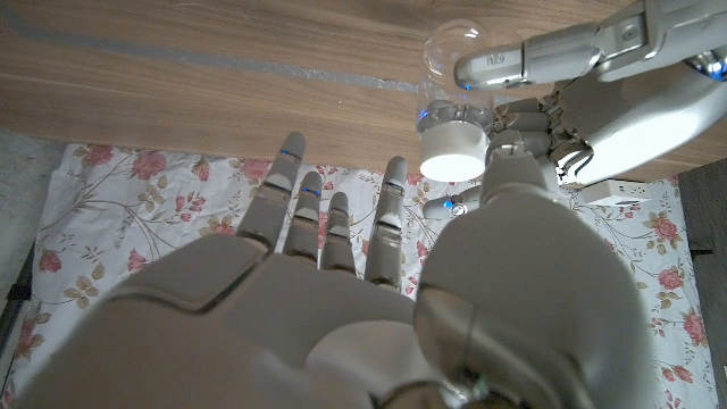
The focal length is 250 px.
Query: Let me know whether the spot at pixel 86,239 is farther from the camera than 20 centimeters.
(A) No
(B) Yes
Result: B
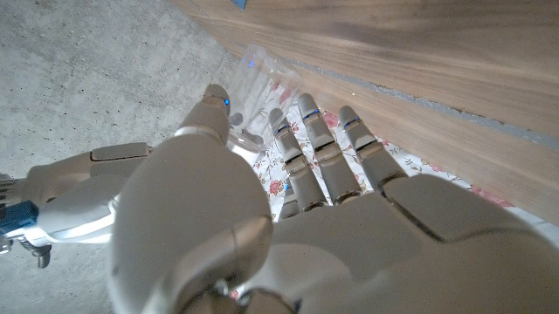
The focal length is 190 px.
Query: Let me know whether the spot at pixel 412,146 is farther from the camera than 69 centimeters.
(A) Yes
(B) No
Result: B
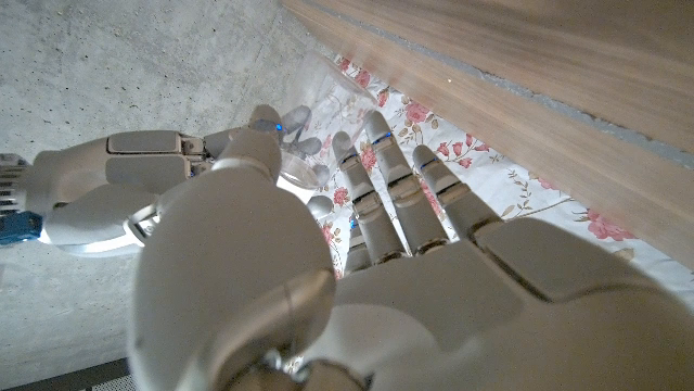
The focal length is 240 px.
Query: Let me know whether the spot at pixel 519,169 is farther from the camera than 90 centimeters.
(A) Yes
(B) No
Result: B
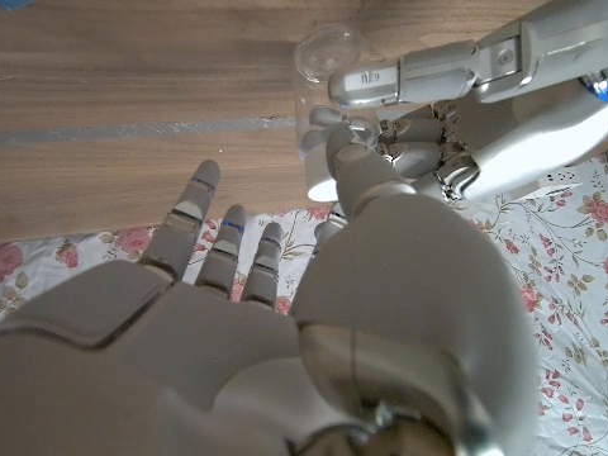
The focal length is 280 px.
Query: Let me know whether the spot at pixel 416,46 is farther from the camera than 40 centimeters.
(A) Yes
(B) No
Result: B
